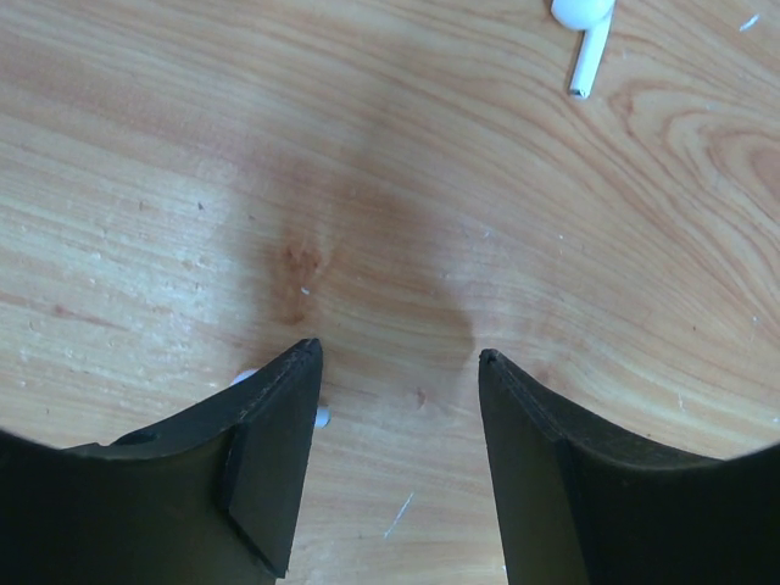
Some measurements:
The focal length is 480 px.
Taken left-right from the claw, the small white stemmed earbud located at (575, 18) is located 4.9 centimeters to the right.
